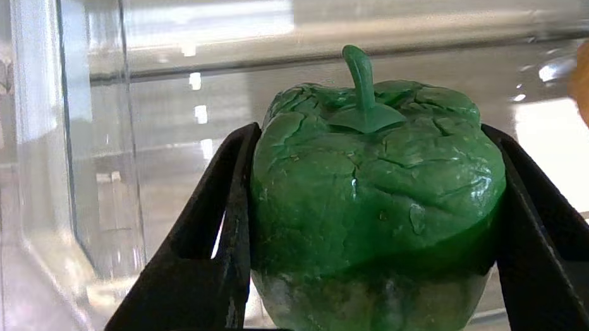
- pixel (143, 92) distance from lens: 35.9 cm
- measured depth of pixel (143, 48): 34.6 cm
- pixel (124, 110) distance to camera: 35.7 cm
- estimated depth of pixel (452, 2): 33.7 cm
- pixel (457, 69) depth value: 34.7 cm
- sensor-to-pixel (444, 16) distance: 34.1 cm
